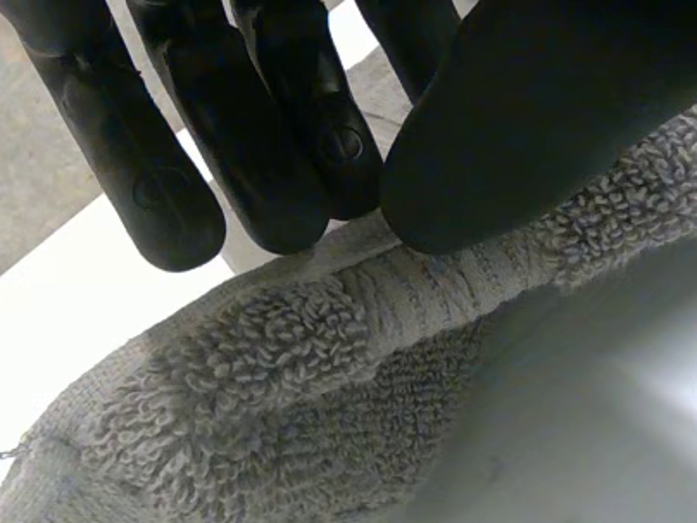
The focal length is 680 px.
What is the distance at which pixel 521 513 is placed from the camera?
0.141 metres

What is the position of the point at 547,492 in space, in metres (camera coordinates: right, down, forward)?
(0.042, 0.049, 0.141)

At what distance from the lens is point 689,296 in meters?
0.155

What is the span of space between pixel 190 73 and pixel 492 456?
106 mm

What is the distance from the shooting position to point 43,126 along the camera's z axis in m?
0.618

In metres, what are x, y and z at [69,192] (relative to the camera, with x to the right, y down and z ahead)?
(-0.263, -0.065, 0.642)

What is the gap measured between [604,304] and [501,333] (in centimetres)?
2.7

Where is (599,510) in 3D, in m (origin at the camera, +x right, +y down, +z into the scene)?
(0.049, 0.049, 0.131)

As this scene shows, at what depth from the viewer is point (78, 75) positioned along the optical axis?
0.384 ft

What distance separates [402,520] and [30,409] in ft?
0.883

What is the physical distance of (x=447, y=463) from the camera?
0.163 meters

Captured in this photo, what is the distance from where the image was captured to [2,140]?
1.999 feet

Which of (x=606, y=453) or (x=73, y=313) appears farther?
(x=73, y=313)

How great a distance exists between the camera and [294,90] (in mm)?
137

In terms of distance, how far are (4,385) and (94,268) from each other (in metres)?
0.102

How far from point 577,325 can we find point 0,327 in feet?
1.542

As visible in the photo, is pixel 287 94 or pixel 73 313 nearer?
pixel 287 94

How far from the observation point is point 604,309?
0.167 meters

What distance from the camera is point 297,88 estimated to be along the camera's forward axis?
0.137m

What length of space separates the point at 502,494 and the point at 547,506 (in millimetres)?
11
